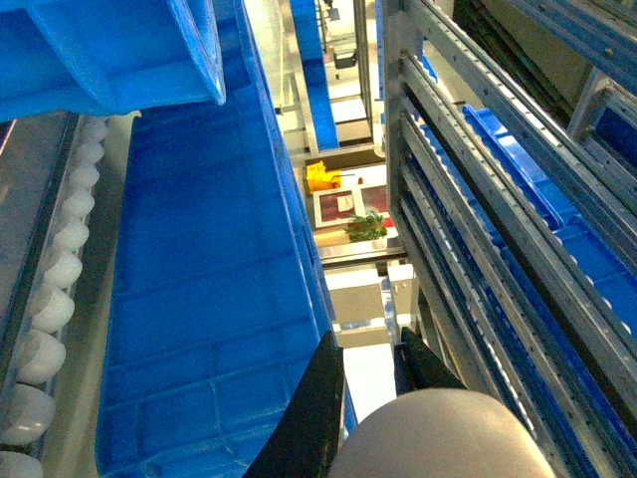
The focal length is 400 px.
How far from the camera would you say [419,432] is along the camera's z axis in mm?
67

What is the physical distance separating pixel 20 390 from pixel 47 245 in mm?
115

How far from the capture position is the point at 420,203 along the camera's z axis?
1.115m

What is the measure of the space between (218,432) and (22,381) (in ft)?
0.424

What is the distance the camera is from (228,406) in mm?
273

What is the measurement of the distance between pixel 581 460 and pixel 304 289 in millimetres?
618

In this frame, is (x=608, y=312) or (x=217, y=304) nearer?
(x=217, y=304)

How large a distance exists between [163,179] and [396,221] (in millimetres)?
1004

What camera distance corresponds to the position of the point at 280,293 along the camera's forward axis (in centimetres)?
31.8

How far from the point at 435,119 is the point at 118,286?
75.0cm

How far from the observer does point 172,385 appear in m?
0.287

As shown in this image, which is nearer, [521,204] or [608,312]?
[608,312]

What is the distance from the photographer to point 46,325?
28.2 centimetres

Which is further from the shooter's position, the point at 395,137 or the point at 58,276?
the point at 395,137

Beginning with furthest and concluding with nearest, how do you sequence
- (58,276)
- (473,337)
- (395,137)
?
(395,137), (473,337), (58,276)

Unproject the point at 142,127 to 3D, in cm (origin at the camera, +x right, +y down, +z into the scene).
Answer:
(-22.1, -14.8, 48.0)

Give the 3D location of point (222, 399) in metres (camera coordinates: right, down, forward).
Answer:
(-0.072, 0.104, 0.276)

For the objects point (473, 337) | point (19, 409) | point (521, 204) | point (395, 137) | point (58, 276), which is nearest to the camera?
point (19, 409)

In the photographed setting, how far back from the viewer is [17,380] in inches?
9.98

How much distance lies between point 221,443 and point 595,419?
22.00 inches

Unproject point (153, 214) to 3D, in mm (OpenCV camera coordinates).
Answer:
(-169, -35, 391)

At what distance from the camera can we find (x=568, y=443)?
68.2 cm

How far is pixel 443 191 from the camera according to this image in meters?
0.926
